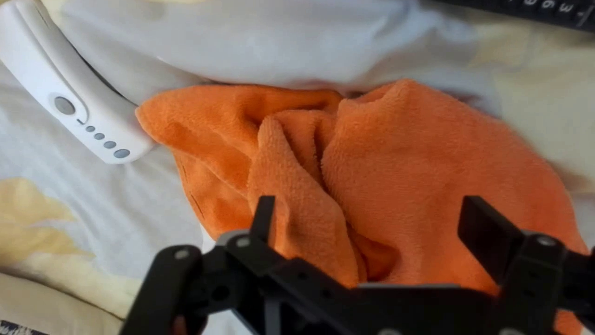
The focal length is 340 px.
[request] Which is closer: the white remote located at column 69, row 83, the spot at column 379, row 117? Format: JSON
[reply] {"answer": "spot at column 379, row 117"}
